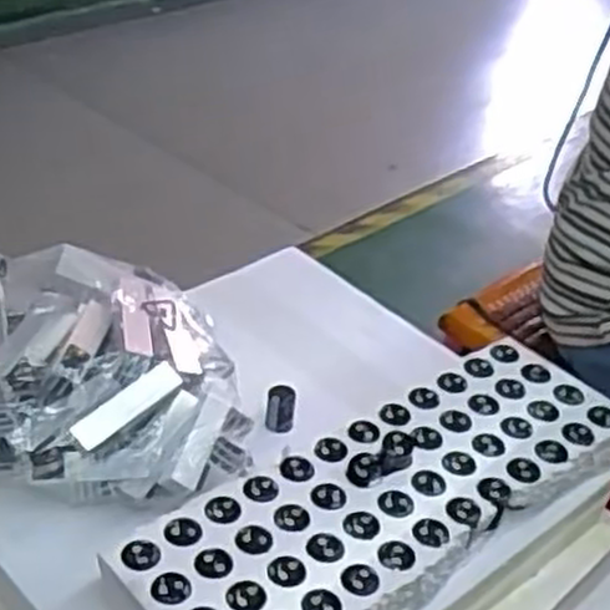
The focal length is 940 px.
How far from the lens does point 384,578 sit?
568 millimetres

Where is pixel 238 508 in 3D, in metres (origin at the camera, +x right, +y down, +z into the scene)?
(-0.044, 0.134, 0.603)

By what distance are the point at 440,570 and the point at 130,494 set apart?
0.217 m

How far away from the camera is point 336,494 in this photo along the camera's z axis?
618mm

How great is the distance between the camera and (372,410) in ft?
2.306

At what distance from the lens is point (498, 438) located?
27.26 inches

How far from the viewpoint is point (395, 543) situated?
1.935 ft

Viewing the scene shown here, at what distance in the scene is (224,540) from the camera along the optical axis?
57.8cm

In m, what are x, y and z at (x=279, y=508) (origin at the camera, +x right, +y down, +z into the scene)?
(-0.017, 0.135, 0.607)

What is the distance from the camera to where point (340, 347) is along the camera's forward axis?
0.824 m

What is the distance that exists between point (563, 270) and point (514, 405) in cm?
31.7

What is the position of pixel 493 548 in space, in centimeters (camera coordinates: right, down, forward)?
(13.3, 17.3, 65.4)

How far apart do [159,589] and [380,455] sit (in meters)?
0.186

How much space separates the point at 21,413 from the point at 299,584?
21.3 cm

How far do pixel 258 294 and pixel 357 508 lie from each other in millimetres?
323

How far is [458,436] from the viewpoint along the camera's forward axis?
688mm

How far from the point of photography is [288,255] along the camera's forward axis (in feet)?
3.170

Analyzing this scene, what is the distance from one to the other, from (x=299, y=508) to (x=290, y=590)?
68mm
